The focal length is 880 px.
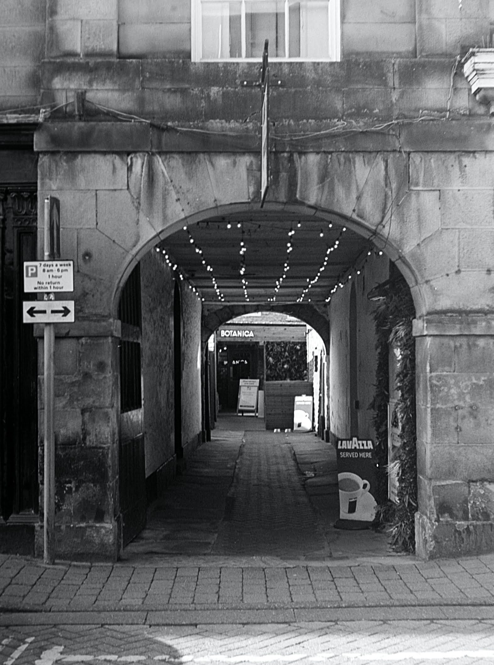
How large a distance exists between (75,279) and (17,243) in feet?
2.47

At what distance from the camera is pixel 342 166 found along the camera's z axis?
27.0 feet

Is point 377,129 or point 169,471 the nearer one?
point 377,129

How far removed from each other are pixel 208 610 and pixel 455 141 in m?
4.77

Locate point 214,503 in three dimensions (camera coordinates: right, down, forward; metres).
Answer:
(-0.46, 2.37, 12.13)

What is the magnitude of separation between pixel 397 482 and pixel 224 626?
3293 mm

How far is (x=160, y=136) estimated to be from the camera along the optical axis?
8172 mm

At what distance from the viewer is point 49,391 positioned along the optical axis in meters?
7.59

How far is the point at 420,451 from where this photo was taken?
8.32 metres

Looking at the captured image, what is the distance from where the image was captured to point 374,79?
8312 mm

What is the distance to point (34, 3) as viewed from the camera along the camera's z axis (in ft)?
28.1

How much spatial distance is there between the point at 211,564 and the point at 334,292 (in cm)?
1356

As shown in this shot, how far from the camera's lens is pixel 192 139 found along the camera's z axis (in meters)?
8.17

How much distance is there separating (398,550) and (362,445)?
1649 mm

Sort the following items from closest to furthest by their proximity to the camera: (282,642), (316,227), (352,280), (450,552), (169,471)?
(282,642)
(450,552)
(316,227)
(169,471)
(352,280)

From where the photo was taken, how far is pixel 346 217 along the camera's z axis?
824 centimetres

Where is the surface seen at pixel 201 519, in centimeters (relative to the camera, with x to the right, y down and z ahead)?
(-56, 229, 1070)

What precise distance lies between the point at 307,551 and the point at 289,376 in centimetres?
2786

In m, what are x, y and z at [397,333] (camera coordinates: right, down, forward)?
(1.52, 0.01, 8.86)

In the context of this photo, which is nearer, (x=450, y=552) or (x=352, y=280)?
(x=450, y=552)

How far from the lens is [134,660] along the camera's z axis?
529cm

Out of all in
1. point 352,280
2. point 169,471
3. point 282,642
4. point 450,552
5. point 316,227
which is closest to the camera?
point 282,642
